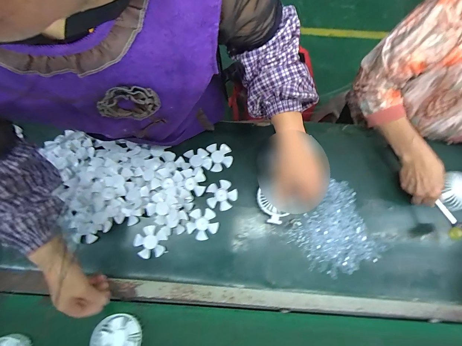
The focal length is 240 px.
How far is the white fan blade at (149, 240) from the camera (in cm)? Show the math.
Edge pixels: (134, 239), (167, 239)
Actual span ~ 7.6 cm
Apparent span = 167 - 134 = 33 px
Depth = focal length * actual span / apparent span = 240 * 7.6 / 33 = 55.3 cm
